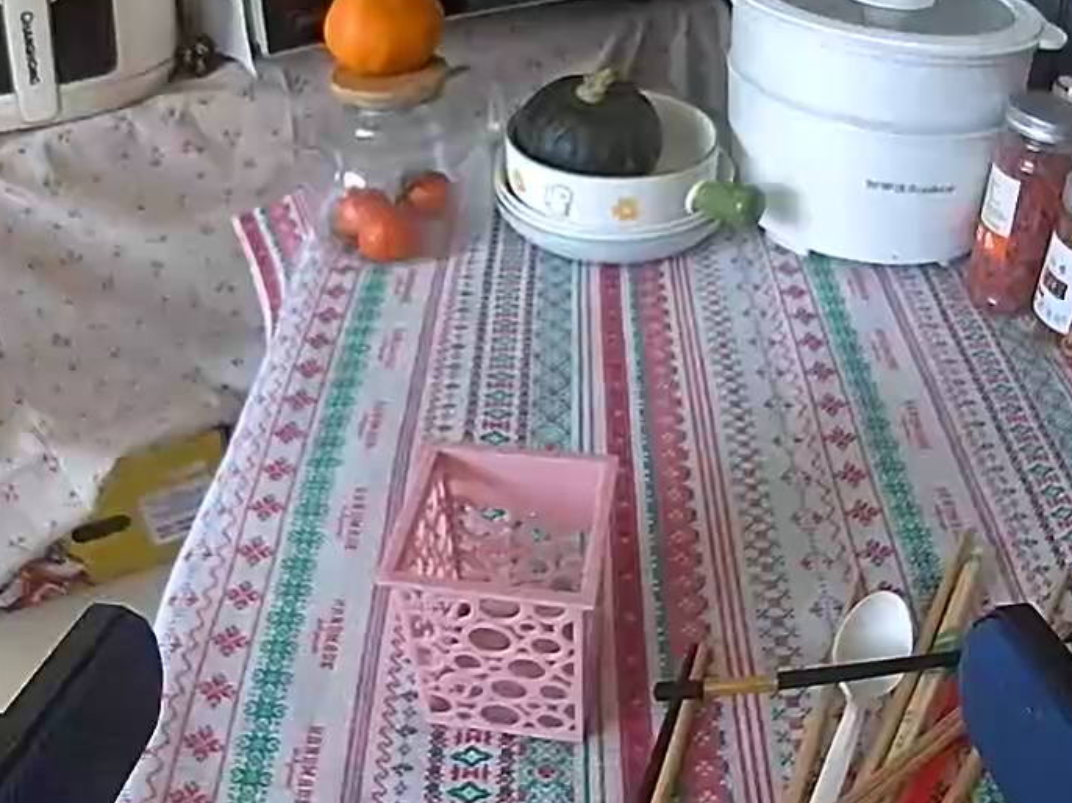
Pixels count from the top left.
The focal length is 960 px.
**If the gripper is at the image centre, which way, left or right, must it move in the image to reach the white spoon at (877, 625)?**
right

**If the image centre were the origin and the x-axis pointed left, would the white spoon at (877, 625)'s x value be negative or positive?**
negative

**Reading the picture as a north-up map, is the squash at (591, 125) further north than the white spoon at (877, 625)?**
yes

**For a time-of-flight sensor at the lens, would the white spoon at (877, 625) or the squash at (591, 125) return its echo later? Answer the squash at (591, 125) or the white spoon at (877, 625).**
the squash

